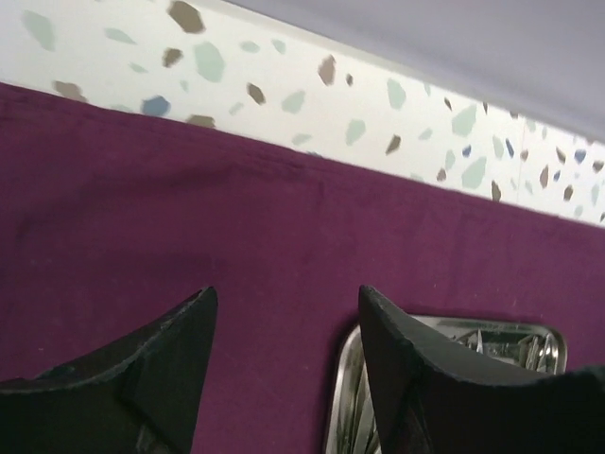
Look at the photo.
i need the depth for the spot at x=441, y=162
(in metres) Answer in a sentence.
Along the camera's viewing axis, the spot at x=441, y=162 is 0.295 metres out.
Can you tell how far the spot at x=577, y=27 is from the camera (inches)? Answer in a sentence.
Measured from the camera, the spot at x=577, y=27 is 11.1 inches away.
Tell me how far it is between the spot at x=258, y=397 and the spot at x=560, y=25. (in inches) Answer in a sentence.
The segment joining the spot at x=258, y=397 and the spot at x=560, y=25 has a length of 13.7 inches.
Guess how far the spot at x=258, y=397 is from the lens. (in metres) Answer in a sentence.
The range from the camera to the spot at x=258, y=397 is 0.235 metres.
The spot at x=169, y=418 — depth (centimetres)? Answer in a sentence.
Seen from the camera, the spot at x=169, y=418 lies at a depth of 9.1 centimetres.
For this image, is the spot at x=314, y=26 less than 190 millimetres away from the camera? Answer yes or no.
No.
